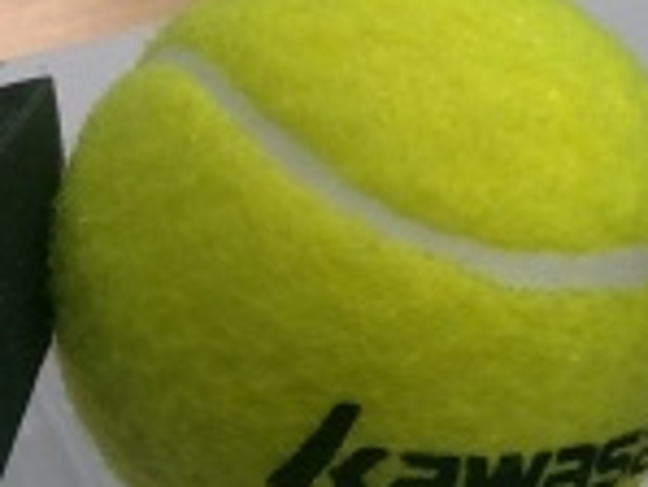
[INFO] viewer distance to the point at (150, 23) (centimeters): 43.4
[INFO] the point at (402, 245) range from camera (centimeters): 6.5
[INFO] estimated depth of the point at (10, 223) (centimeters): 8.7
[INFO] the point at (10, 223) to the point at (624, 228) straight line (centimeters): 5.4
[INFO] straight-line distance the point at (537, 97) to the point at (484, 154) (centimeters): 0.8
